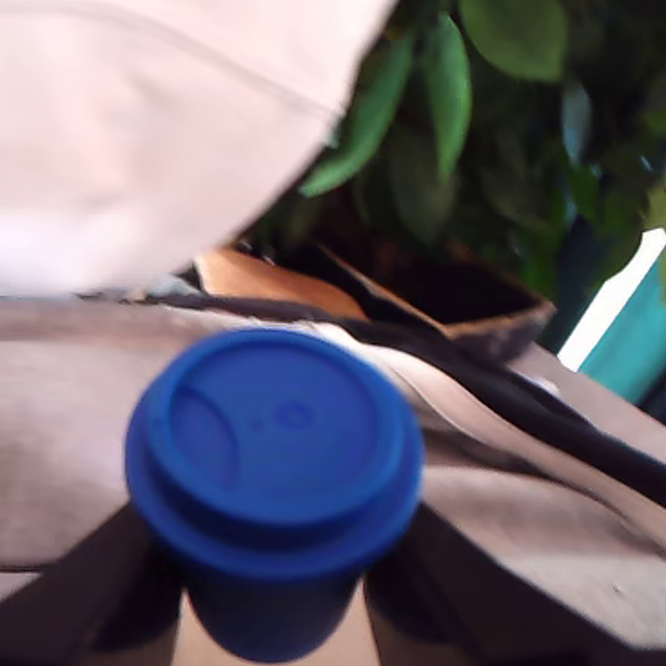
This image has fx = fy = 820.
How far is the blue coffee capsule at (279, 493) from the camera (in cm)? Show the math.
Actual size ≈ 3.1 cm
Edges: (142, 396), (375, 561)
Size in the image = √((375 − 142)² + (561 − 396)²) = 286 px
Distance = focal length × actual size ÷ size in the image = 820 × 3.1 ÷ 286 = 8.9 cm
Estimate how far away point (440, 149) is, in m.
0.370
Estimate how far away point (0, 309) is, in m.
0.316
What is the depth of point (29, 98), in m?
0.253
